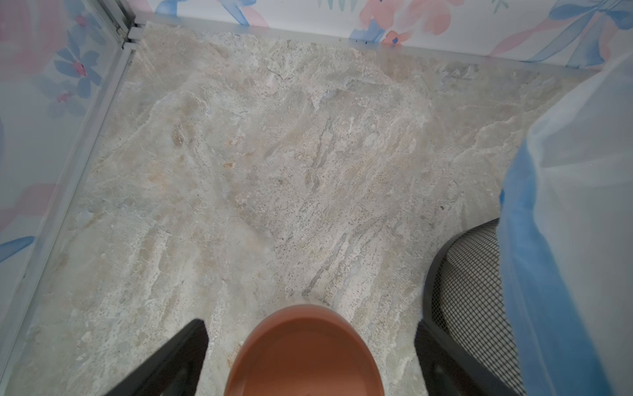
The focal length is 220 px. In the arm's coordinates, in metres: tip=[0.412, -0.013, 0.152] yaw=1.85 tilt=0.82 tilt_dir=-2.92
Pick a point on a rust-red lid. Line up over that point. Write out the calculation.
Rust-red lid: pixel (305, 353)
Spot straight below the gripper: (309, 320)
Gap right in the image ≈ -0.003 m
Gap up in the image ≈ -0.014 m
Image right, in the arm's axes = (cos(yaw), sin(yaw)) = (cos(1.85), sin(1.85)) = (-0.276, 0.961)
Image up, in the arm's axes = (-sin(yaw), cos(yaw)) = (-0.961, -0.276)
Move = gap right × image right + gap up × image up = -0.003 × (-0.276, 0.961) + (-0.014) × (-0.961, -0.276) = (0.014, 0.001) m
Goal = tip + move = (0.412, -0.013) + (0.014, 0.001) = (0.426, -0.012) m
Length of the move = √(0.014² + 0.001²) = 0.014 m
Lined up before moving (within 0.02 m)? 0.014 < 0.02, so yes
